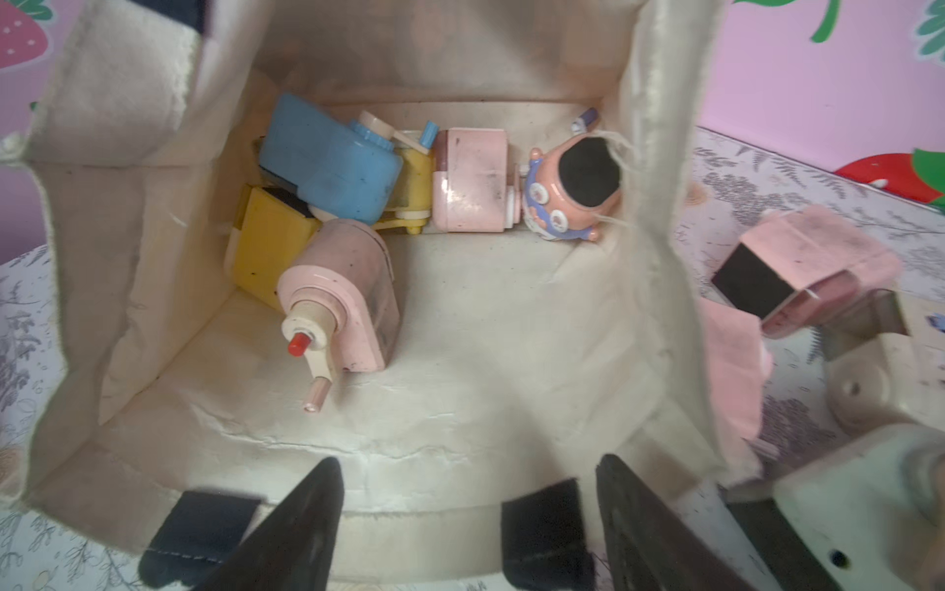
Query: If the picture were reflected across its vertical centre line, is the yellow sharpener at x=277, y=224 then to the left or right of the pink cartoon sharpener at x=805, y=263?
Result: right
Query: If the frame were rotated by two half-turns, where would the pink cartoon sharpener at x=805, y=263 sit relative to the yellow sharpener at x=277, y=224, right or left?
Result: right
